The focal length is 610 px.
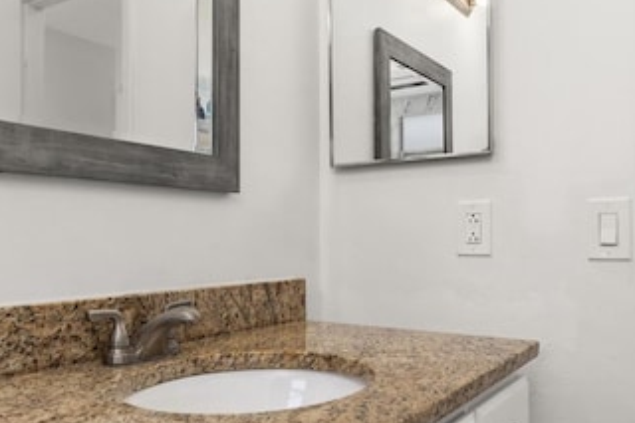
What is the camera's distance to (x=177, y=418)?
0.69m

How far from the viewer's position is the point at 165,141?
48.5 inches

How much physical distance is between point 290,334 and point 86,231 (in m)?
0.49

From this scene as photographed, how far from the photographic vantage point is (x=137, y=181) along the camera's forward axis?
115cm

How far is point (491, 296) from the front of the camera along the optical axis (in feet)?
4.66

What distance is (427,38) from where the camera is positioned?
153 centimetres

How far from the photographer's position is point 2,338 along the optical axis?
2.93 feet

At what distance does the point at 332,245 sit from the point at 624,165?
0.71 m

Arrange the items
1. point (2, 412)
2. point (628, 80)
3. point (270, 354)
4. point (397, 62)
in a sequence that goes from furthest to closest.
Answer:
point (397, 62) → point (628, 80) → point (270, 354) → point (2, 412)

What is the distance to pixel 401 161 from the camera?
1536 millimetres

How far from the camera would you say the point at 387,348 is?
117cm

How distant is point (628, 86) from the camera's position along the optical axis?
131cm

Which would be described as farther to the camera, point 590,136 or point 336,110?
point 336,110

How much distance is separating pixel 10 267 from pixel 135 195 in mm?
294

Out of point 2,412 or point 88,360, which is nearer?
point 2,412

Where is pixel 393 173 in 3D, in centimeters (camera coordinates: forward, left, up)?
(157, -19, 9)

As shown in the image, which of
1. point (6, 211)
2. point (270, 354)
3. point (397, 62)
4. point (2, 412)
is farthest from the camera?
point (397, 62)

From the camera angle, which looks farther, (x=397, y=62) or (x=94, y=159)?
(x=397, y=62)

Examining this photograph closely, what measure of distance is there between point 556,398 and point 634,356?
7.1 inches

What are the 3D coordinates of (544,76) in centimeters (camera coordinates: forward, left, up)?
(140, -50, 29)

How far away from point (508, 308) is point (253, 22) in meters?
0.90

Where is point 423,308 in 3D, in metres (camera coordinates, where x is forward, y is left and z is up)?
(1.50, -0.26, -0.24)

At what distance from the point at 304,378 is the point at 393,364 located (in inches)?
7.2
